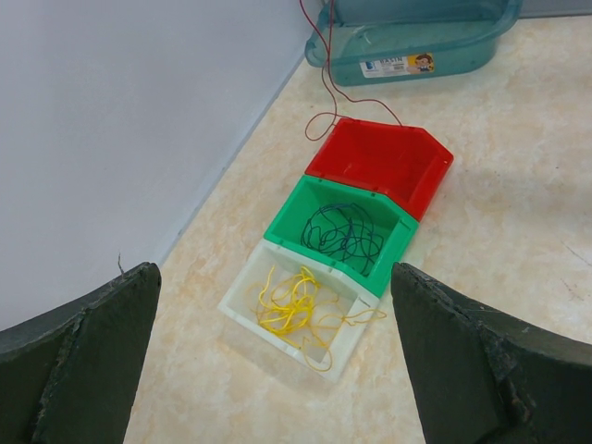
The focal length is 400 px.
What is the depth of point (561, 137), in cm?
55.3
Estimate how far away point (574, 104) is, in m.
0.571
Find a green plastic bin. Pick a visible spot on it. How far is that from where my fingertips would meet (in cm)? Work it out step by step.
Where the fingertips would meet: pixel (273, 274), depth ≈ 14.9 cm
Green plastic bin: pixel (317, 193), depth ≈ 62.2 cm
Ahead = object depth - fingertip depth = 62.2 - 14.9 = 47.3 cm
Right of the fingertips ≈ 6.8 cm
Down from the fingertips ≈ -6.3 cm
Distance = sqrt(ahead^2 + right^2 + down^2) = sqrt(47.3^2 + 6.8^2 + (-6.3)^2) = 48.2 cm
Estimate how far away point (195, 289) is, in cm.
69.6
